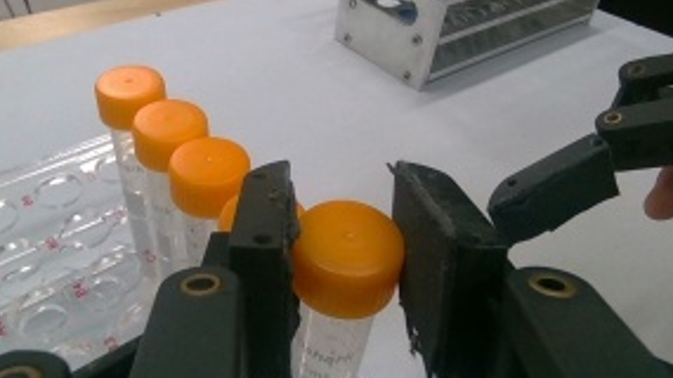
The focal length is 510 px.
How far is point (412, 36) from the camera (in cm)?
37.5
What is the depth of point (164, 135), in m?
0.137
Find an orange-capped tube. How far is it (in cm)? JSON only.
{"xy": [348, 251], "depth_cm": 9.3}
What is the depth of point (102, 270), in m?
0.169
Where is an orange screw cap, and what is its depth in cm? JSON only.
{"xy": [128, 86], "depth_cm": 15.3}
